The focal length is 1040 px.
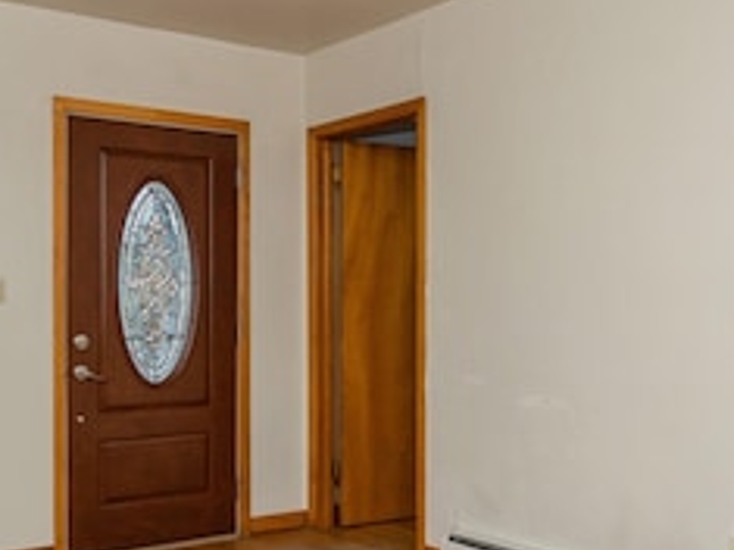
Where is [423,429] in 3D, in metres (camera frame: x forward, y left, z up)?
(4.79, -0.24, -0.71)

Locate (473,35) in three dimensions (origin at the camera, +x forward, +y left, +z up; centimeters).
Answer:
(456, -44, 102)

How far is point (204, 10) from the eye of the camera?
4.70 meters

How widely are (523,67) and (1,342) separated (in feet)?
8.28

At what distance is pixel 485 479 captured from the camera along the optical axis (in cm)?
446

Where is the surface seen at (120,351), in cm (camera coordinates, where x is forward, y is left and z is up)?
(487, 119, -37)

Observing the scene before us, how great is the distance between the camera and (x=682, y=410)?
12.2ft

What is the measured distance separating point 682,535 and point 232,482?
93.4 inches

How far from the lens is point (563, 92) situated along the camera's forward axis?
416 cm

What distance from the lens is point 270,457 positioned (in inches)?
213

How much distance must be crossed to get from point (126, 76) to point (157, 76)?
6.8 inches

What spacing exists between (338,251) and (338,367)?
2.02 ft

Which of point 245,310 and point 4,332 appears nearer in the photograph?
point 4,332

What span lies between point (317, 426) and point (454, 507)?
1117mm

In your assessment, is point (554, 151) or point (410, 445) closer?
point (554, 151)

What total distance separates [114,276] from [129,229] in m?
0.24

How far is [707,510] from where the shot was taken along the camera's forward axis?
362 cm

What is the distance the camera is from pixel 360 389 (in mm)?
5571

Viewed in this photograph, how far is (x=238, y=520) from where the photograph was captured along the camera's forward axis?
527 cm

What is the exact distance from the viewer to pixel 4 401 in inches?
176

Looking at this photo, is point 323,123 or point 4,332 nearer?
point 4,332
